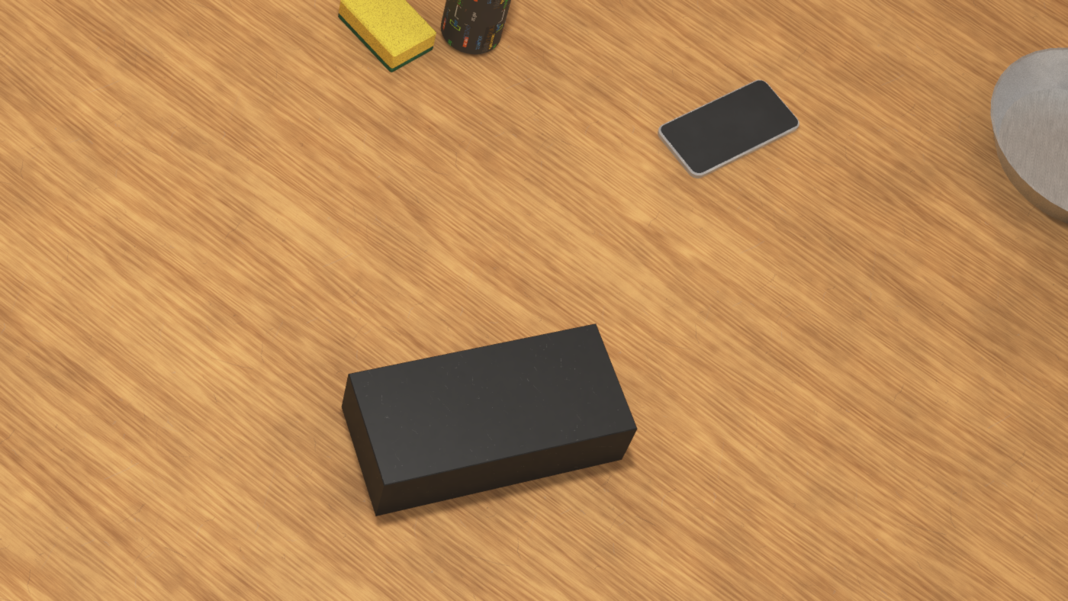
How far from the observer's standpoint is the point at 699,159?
1.932m

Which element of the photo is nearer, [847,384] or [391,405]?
[391,405]

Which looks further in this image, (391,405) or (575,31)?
(575,31)

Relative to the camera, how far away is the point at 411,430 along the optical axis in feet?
5.372

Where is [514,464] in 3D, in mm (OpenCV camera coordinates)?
(-18, 149, 1661)

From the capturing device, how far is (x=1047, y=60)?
2065 millimetres

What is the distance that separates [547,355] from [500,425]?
8.8cm

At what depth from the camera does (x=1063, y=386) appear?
187.7cm

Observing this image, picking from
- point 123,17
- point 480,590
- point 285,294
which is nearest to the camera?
point 480,590

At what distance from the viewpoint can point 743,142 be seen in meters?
1.955

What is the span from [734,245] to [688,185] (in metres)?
0.084

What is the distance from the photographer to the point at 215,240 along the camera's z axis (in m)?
1.779

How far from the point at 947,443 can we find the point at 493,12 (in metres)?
0.636

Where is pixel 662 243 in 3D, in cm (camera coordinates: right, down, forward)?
(13.2, -5.8, 187.7)

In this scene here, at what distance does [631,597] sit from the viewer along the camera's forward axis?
1665mm

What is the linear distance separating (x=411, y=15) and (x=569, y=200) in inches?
10.37

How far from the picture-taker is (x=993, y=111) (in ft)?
6.553
